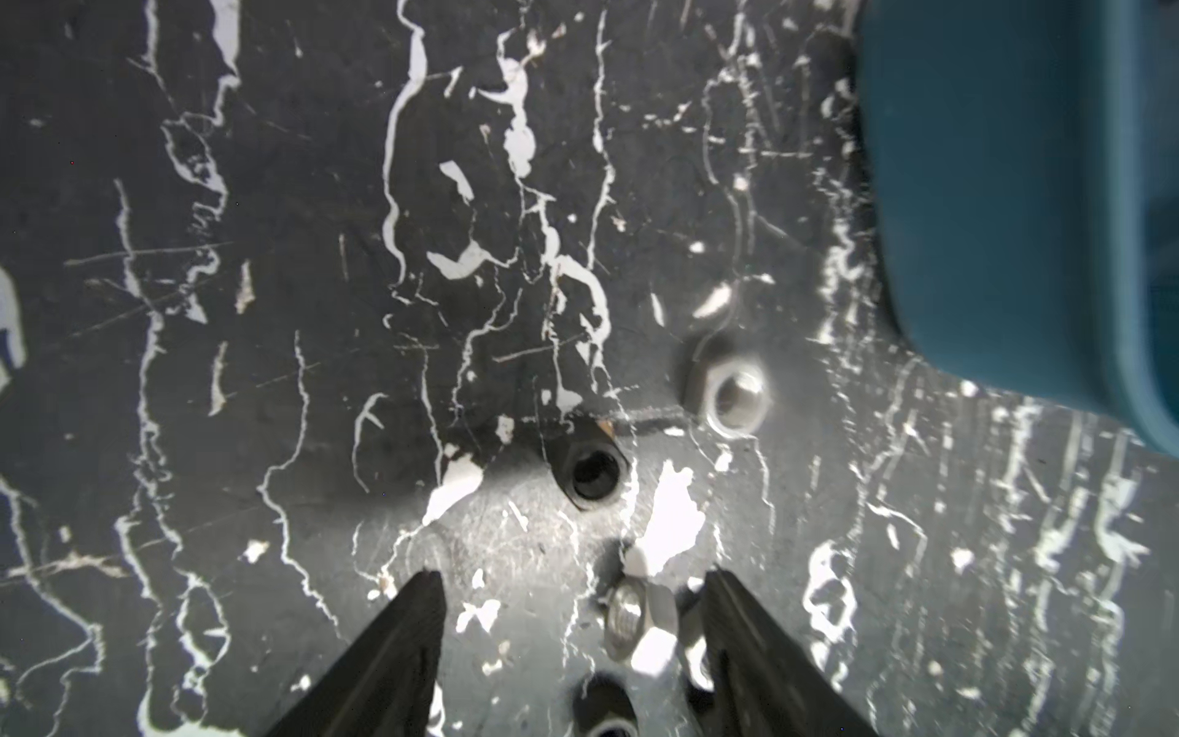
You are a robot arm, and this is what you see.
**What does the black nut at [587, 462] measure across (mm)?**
20 mm

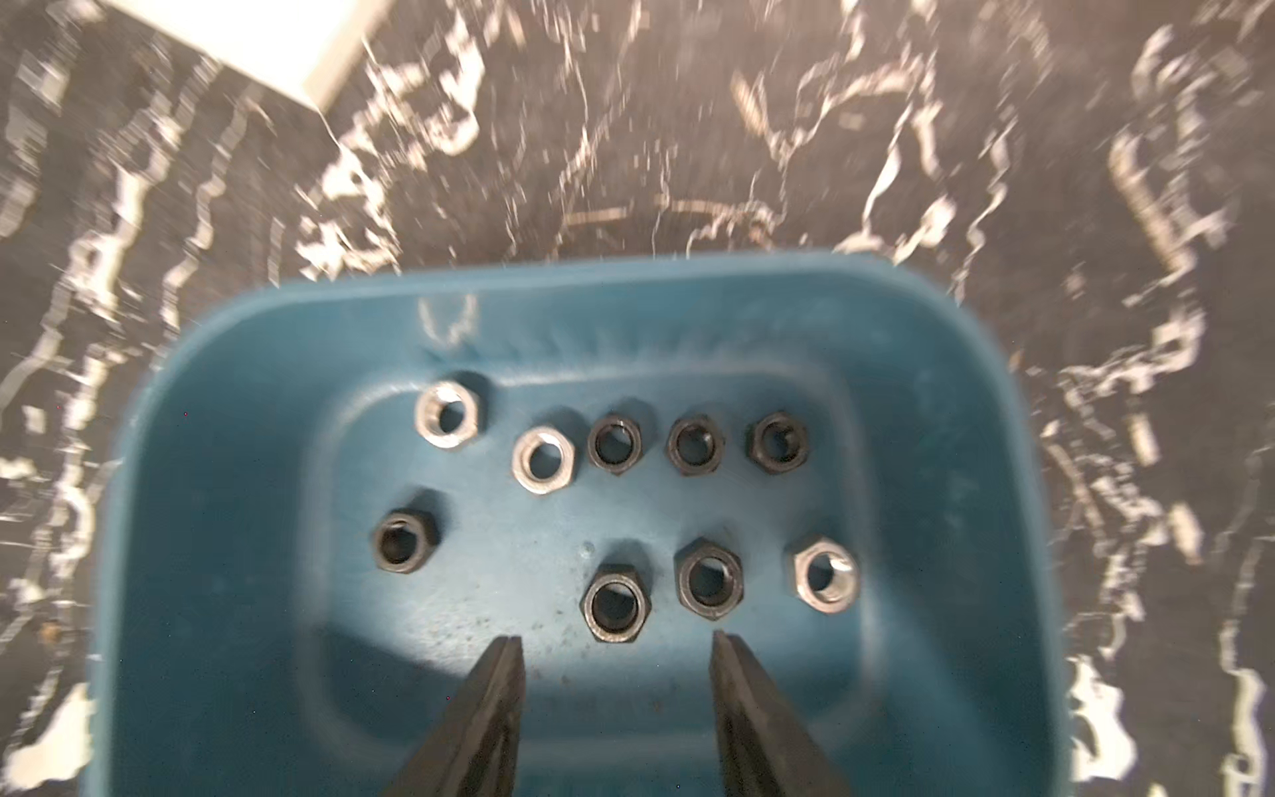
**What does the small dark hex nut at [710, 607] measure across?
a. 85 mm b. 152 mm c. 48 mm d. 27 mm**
d

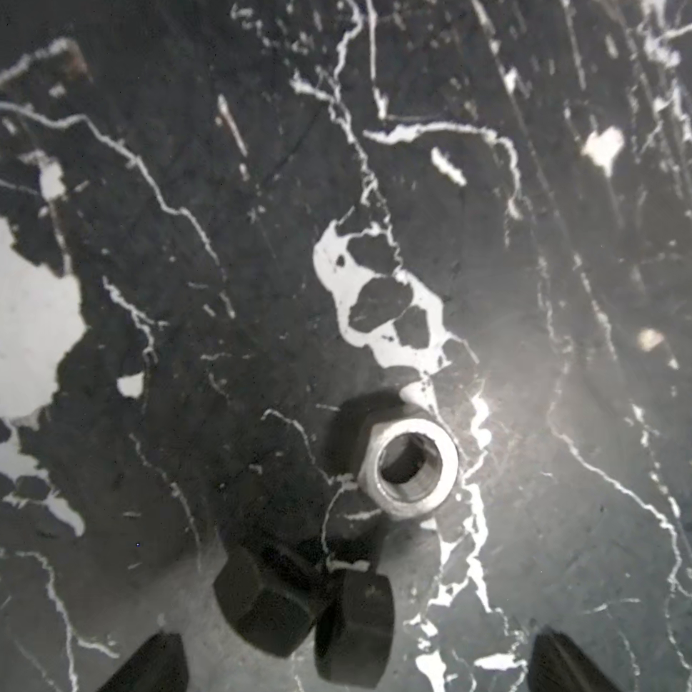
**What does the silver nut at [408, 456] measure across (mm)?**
26 mm

